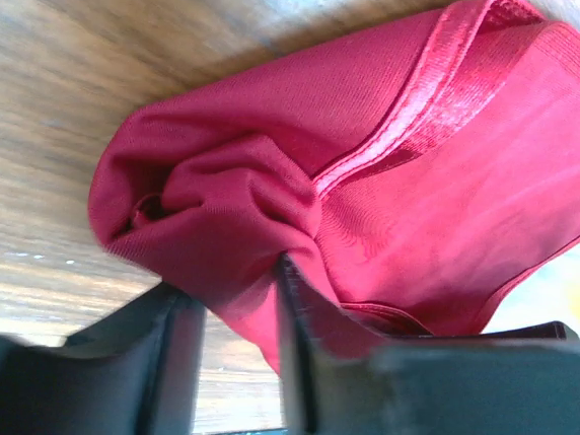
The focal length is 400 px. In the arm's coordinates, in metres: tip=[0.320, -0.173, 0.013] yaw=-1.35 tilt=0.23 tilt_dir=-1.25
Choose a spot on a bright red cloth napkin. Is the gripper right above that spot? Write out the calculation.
Bright red cloth napkin: at (401, 153)
Where the gripper would land: (240, 260)
Error right in the picture ≈ 0.051 m
Error up in the picture ≈ 0.046 m
Picture right, in the arm's axes = (cos(yaw), sin(yaw)) = (cos(-1.35), sin(-1.35)) = (0.219, -0.976)
Picture up, in the arm's axes = (-sin(yaw), cos(yaw)) = (0.976, 0.219)
Move = error right × picture right + error up × picture up = 0.051 × (0.219, -0.976) + 0.046 × (0.976, 0.219) = (0.056, -0.040) m
Target = tip + move = (0.320, -0.173) + (0.056, -0.040) = (0.376, -0.213) m
Distance to move = √(0.056² + (-0.040)²) = 0.069 m
Lined up (within 0.02 m)? 0.069 ≥ 0.02, so no
